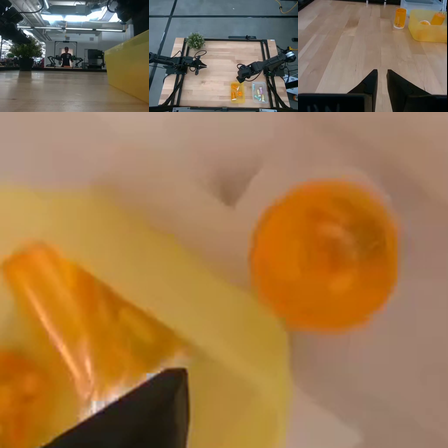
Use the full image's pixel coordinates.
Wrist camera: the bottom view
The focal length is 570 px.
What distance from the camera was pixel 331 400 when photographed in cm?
22.8

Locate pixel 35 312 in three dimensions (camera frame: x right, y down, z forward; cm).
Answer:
(-6.6, 1.2, 21.0)

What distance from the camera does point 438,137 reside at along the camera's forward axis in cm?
19.0

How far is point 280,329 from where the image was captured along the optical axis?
0.221 metres

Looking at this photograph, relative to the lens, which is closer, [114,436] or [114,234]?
[114,436]

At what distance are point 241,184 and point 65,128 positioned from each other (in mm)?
71

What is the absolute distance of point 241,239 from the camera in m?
0.220

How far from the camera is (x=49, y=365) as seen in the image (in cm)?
25.7

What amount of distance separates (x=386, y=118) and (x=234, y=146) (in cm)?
5.5

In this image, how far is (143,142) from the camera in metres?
0.218

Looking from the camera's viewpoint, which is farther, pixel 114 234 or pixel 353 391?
pixel 353 391

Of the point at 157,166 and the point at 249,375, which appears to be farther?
the point at 157,166

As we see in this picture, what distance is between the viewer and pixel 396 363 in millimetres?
216

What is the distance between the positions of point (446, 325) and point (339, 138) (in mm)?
80

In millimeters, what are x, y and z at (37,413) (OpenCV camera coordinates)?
(-83, 61, 263)

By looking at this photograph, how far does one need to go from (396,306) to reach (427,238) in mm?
28

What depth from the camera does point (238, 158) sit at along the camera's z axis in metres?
0.210
